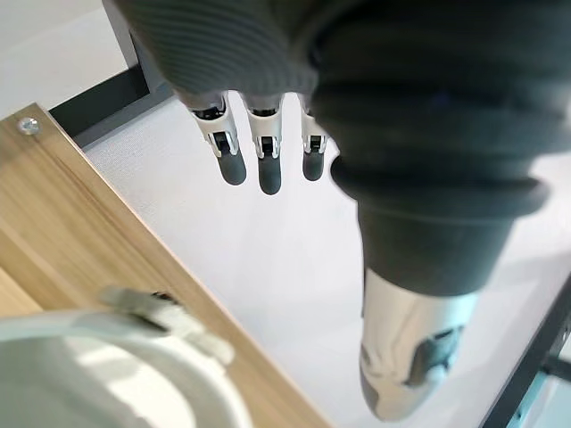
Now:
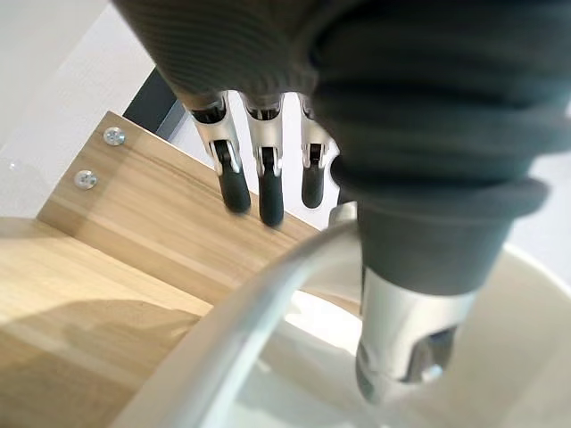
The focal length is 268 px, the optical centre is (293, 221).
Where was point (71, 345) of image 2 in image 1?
out of view
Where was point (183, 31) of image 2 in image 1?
on the gripper
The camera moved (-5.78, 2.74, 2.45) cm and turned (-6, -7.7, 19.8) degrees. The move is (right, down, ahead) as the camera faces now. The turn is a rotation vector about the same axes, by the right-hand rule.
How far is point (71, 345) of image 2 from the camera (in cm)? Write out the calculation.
Same point in image 1: out of view, so can't triangulate
Depth by eye ≈ 7.7 cm
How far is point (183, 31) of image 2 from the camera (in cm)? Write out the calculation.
Same point in image 1: it moves with the camera, so can't triangulate
Depth by eye ≈ 6.0 cm
